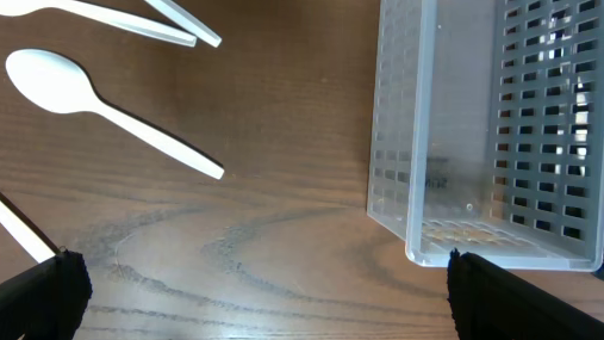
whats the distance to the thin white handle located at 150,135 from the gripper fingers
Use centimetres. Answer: 20.3
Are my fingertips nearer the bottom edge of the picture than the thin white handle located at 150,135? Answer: yes
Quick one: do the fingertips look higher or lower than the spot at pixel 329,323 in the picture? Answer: higher
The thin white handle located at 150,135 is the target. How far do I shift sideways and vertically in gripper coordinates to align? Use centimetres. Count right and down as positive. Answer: (-8.1, 5.0)
